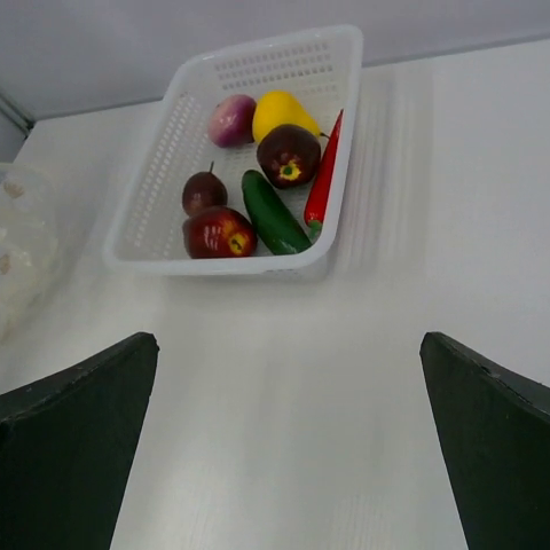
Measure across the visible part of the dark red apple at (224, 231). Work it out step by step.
Physical span: about 8.1 cm
Opposite edges: (183, 233), (253, 231)
Span in the image = sqrt((253 - 183)^2 + (233 - 231)^2) = 70 px
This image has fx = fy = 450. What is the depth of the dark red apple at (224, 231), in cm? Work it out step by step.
Depth = focal length * physical span / span in the image = 450 * 8.1 / 70 = 52.1 cm
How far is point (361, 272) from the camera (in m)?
0.492
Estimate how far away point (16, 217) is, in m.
0.749
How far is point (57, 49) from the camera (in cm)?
76.0
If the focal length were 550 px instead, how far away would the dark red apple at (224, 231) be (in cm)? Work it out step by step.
Depth = focal length * physical span / span in the image = 550 * 8.1 / 70 = 63.6 cm
